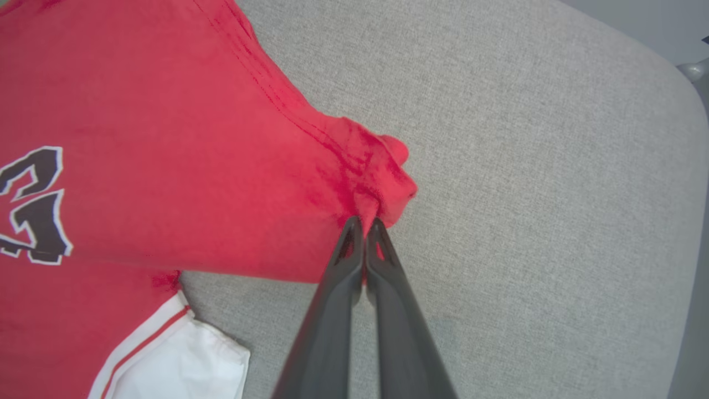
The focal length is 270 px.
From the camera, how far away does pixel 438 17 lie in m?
0.220

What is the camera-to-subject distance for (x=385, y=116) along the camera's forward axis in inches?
7.85

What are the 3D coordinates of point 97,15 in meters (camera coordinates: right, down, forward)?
(-0.182, -0.131, 0.183)

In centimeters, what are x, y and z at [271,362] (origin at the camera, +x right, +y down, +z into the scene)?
(-5.4, 11.0, 17.9)

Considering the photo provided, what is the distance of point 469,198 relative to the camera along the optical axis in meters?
0.199

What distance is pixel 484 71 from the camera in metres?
0.215

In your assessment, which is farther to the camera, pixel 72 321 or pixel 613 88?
pixel 613 88

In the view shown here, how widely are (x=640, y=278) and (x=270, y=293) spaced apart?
11.34 inches

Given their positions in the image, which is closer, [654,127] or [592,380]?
[592,380]

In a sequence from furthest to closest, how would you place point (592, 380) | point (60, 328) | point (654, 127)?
1. point (654, 127)
2. point (592, 380)
3. point (60, 328)

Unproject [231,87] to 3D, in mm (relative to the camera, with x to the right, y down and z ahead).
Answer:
(-84, -77, 187)

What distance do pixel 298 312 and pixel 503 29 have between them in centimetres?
27.7

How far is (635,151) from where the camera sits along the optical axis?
0.222 m

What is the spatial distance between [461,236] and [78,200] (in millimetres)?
258

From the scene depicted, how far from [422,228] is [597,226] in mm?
144

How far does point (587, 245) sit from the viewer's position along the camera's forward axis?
0.676ft

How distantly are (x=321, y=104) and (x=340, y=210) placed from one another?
0.078 metres

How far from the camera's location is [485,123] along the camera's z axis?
208 millimetres

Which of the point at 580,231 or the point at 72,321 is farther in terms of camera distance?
the point at 580,231

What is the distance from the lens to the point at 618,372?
199 mm

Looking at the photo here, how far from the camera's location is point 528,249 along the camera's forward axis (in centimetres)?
20.0

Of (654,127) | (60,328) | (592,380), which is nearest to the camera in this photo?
(60,328)

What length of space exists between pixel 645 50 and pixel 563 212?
0.655ft
